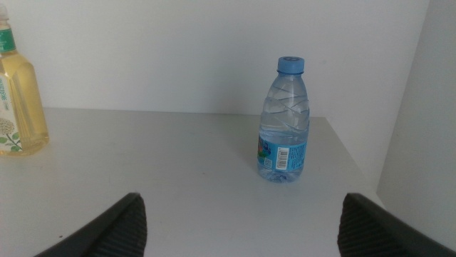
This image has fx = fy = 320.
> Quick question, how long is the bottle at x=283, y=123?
roughly 16.8 cm
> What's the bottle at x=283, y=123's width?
roughly 6.1 cm
